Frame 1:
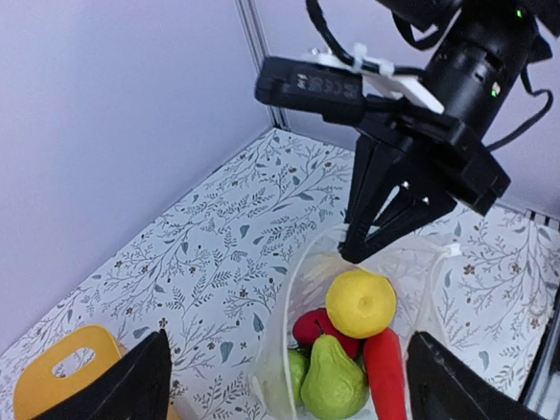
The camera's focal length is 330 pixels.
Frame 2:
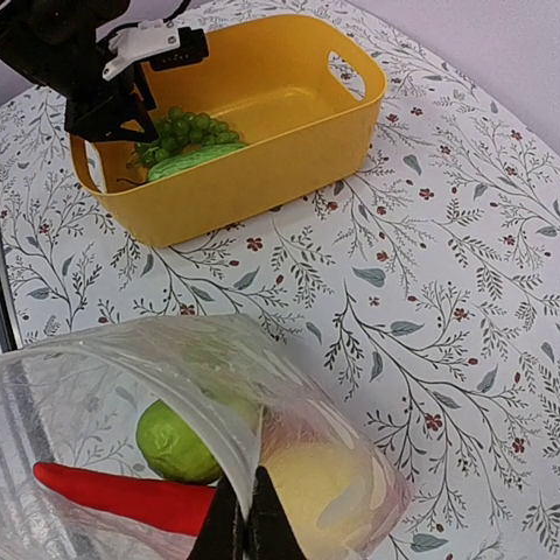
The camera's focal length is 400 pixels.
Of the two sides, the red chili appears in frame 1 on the right.
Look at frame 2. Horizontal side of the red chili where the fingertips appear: right
